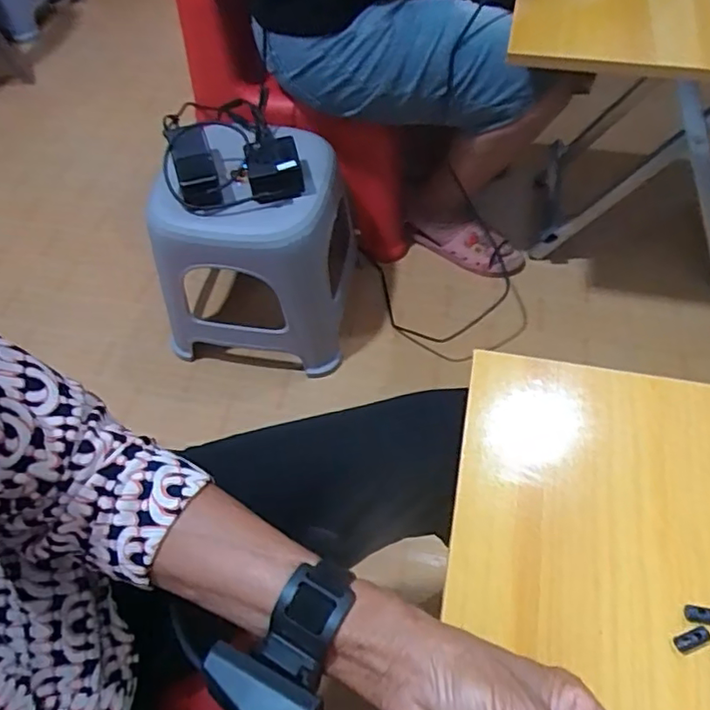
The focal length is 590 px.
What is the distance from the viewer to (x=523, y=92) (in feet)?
2.666

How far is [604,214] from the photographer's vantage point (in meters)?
1.035

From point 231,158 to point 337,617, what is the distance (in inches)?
30.10

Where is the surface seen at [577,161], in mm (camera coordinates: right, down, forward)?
(469, -407, 1235)

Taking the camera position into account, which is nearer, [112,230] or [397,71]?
[397,71]

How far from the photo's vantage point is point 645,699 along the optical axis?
308 mm

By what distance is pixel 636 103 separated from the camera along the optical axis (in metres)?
1.087

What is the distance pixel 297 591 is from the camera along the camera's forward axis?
31.5cm

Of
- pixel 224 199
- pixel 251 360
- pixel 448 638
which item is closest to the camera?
pixel 448 638

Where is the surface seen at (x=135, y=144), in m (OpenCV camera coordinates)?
(-0.553, -0.531, 1.477)

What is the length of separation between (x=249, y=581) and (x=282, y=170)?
0.620 m

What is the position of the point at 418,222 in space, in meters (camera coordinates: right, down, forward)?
(0.125, -0.262, 1.162)

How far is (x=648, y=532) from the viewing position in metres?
0.359

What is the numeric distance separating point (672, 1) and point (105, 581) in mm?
911

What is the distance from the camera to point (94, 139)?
1541mm

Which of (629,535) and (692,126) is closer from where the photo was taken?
(629,535)

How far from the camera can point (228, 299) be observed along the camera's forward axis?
1.067m

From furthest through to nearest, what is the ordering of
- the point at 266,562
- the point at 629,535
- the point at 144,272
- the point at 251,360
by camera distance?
the point at 144,272 > the point at 251,360 > the point at 629,535 > the point at 266,562

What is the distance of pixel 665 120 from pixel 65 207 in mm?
1291

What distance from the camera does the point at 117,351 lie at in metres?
1.062

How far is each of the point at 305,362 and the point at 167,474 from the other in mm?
653

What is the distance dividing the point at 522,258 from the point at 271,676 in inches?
38.82

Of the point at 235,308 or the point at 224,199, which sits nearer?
the point at 224,199
